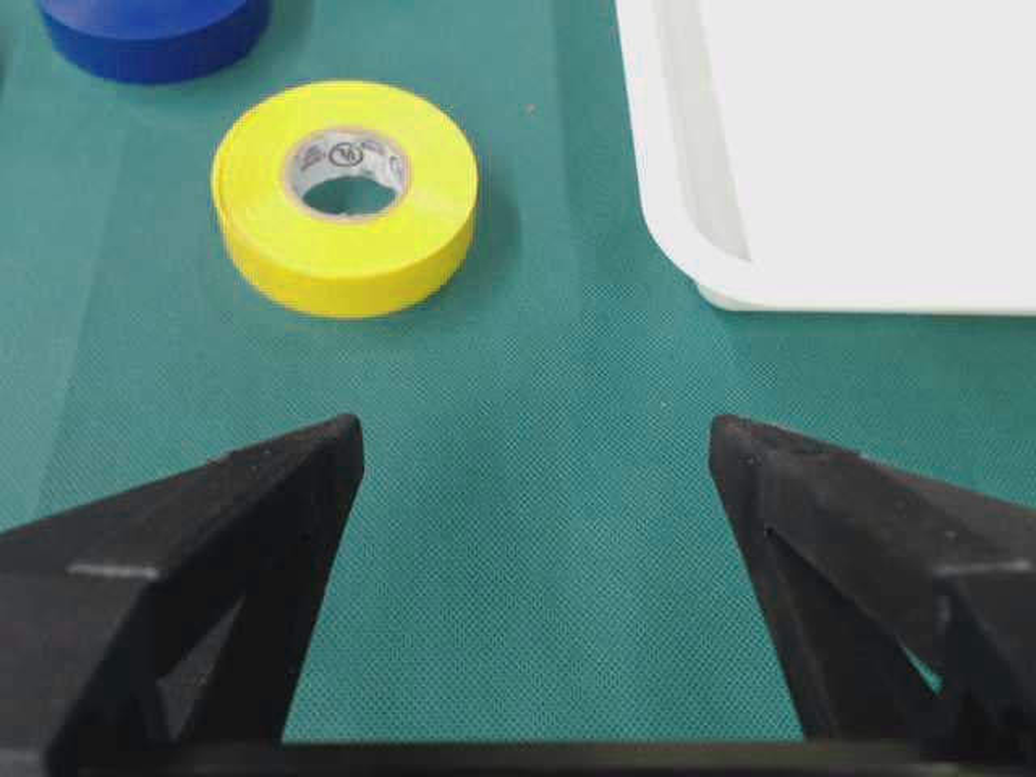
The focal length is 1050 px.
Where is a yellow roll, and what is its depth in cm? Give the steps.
Location: (261, 180)
Edges: (214, 199), (476, 199)
Apparent span = 476 − 214 = 262 px
Physical span ≈ 7.1 cm
Depth = focal length × physical span ÷ apparent span = 1050 × 7.1 ÷ 262 = 28.5 cm
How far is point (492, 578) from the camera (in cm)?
25.6
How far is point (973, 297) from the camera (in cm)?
26.5
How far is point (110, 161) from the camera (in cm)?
31.6
